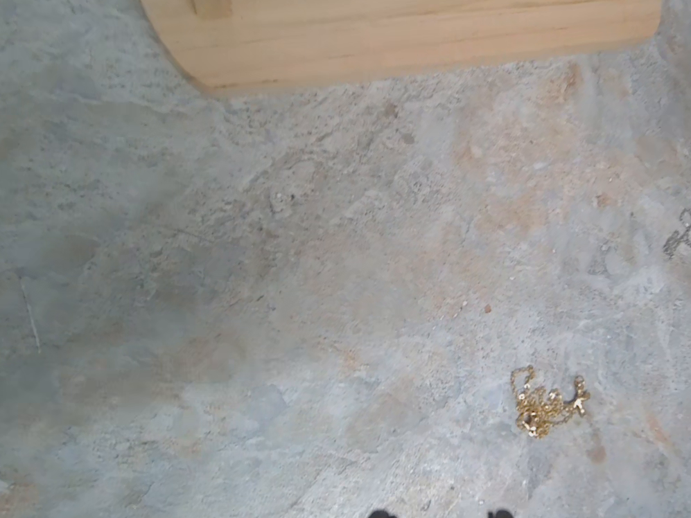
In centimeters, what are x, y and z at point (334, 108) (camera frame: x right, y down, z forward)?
(-0.3, -5.8, 19.8)

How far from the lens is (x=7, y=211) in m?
0.18

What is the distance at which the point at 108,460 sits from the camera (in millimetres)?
177

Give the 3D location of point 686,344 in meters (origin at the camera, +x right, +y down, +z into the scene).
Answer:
(0.192, 0.046, 0.227)

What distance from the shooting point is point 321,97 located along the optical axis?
197 millimetres

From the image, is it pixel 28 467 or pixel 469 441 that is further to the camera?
pixel 469 441

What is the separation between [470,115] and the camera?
20.9 cm

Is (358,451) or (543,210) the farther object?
(543,210)

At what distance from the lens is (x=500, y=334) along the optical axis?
20.5 cm

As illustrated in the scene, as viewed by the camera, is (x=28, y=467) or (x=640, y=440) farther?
(x=640, y=440)

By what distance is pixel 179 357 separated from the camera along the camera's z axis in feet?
0.60

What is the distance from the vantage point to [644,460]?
0.22 m

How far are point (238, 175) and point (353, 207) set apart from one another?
4.5cm

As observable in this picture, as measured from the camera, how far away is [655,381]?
22.1 centimetres

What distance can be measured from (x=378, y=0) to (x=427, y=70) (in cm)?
3.2

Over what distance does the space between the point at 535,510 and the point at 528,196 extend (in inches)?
5.50

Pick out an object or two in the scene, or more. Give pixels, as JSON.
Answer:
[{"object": "small gold chain necklace", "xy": [549, 406]}]

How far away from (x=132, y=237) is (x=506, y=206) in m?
0.15
